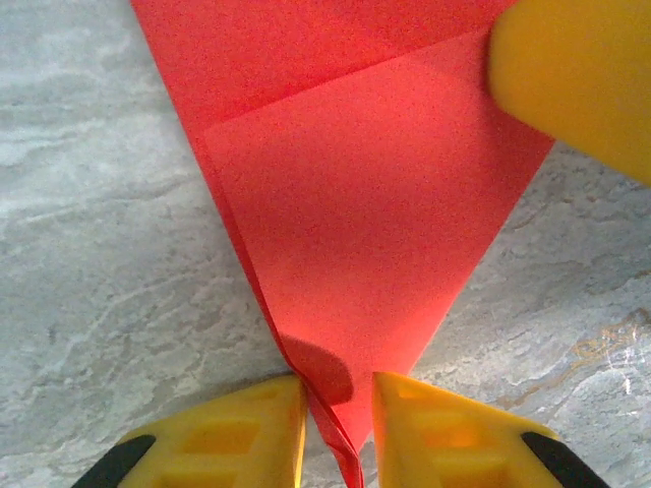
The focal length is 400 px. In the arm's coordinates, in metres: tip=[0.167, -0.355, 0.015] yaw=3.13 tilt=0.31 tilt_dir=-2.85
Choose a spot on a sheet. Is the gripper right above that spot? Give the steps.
Sheet: at (366, 234)
Where the gripper would land: (335, 392)
Offset right in the picture ≈ 0.006 m
Offset up in the picture ≈ 0.039 m
Picture right, in the arm's axes = (cos(yaw), sin(yaw)) = (cos(3.13), sin(3.13)) = (-1.000, 0.012)
Picture up, in the arm's axes = (-sin(yaw), cos(yaw)) = (-0.012, -1.000)
Move = offset right * picture right + offset up * picture up = 0.006 * (-1.000, 0.012) + 0.039 * (-0.012, -1.000) = (-0.006, -0.039) m
New position = tip + move = (0.167, -0.355) + (-0.006, -0.039) = (0.161, -0.394) m
Distance to move = sqrt((-0.006)^2 + (-0.039)^2) = 0.039 m
Lined up (within 0.02 m)? 0.039 >= 0.02, so no
